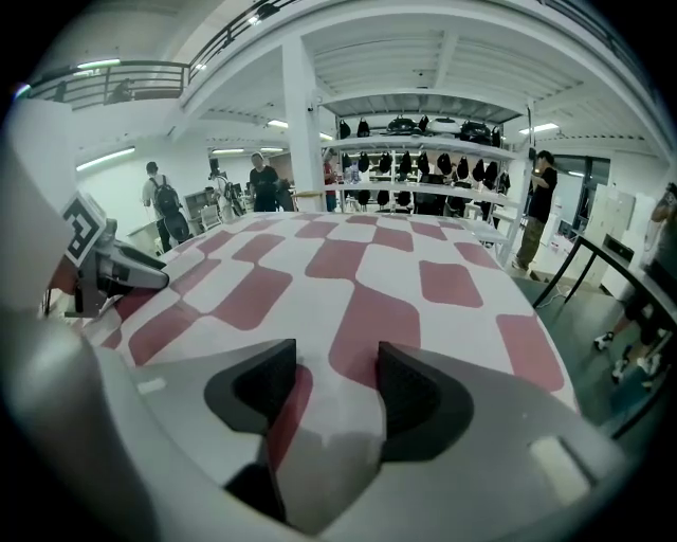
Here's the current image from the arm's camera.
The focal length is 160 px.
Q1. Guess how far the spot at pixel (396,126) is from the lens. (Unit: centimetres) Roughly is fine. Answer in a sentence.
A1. I'd say 110 cm.

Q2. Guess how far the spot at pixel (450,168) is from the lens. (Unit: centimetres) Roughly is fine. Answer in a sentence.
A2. I'd say 139 cm.

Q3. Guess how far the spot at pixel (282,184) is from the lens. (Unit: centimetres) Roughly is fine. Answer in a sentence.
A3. I'd say 220 cm.

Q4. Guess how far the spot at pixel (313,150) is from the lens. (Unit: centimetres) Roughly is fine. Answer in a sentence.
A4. I'd say 129 cm.

